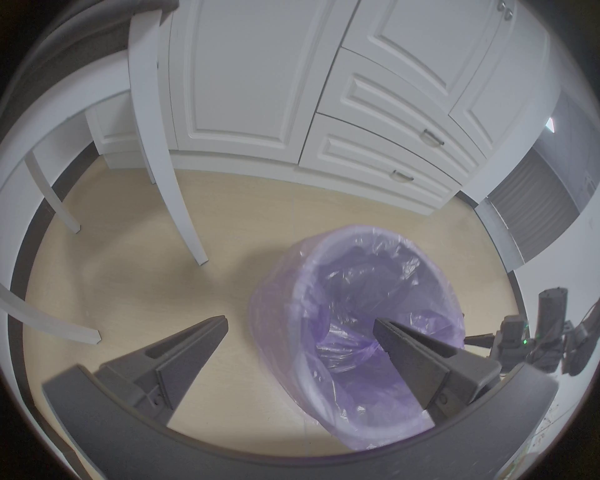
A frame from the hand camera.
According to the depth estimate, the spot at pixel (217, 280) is 33.1 cm from the camera.
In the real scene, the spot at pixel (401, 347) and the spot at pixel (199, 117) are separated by 58.0 cm, point to point.
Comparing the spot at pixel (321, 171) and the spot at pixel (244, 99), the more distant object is the spot at pixel (321, 171).
